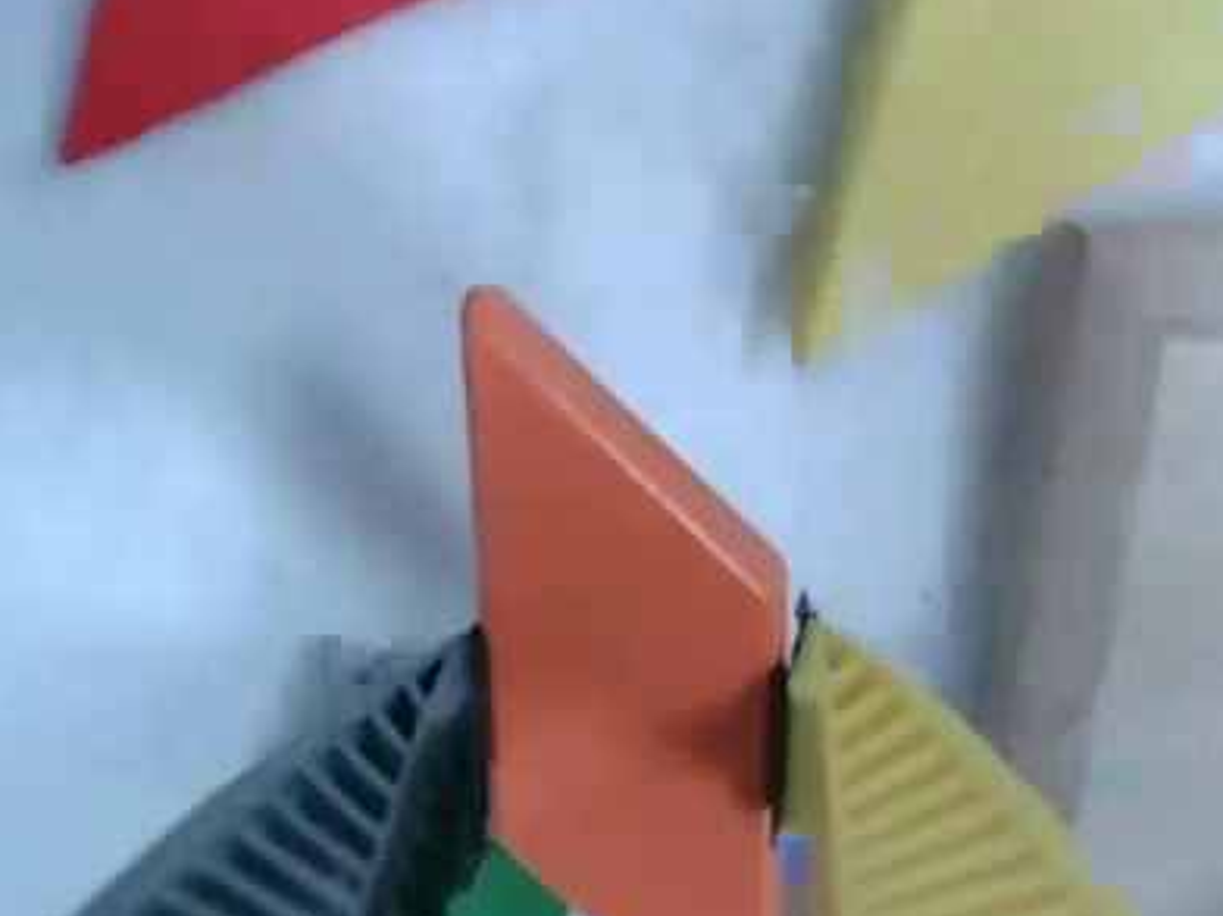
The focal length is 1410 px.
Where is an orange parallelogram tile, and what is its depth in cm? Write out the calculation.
Location: (630, 592)
Opposite edges: (493, 685), (777, 666)
Size in pixels = √((777 - 493)² + (685 - 666)²) = 285 px
True size ≈ 2.4 cm
Distance = focal length × true size / size in pixels = 1410 × 2.4 / 285 = 11.9 cm
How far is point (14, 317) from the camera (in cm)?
14.5
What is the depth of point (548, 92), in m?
0.137
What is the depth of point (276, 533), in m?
0.156
